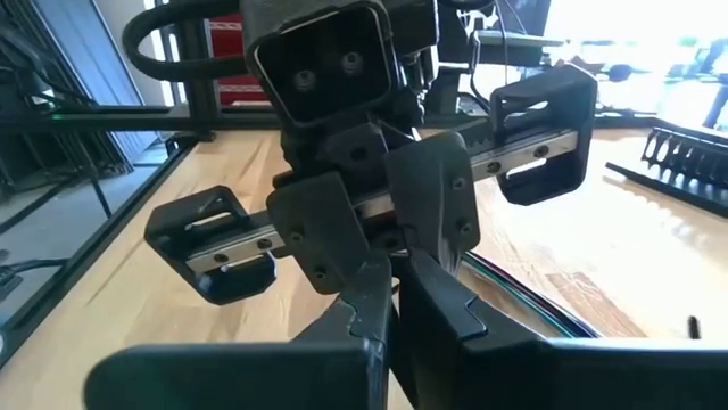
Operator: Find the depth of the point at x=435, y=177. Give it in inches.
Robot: 5.1 in.
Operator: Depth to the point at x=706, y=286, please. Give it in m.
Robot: 0.253 m.
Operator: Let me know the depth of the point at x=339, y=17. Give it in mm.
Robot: 119 mm.
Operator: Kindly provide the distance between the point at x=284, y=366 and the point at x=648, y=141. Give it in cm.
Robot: 56.3 cm.
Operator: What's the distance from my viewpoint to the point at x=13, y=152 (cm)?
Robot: 199.4 cm.
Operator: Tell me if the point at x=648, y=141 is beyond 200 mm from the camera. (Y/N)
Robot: Y.
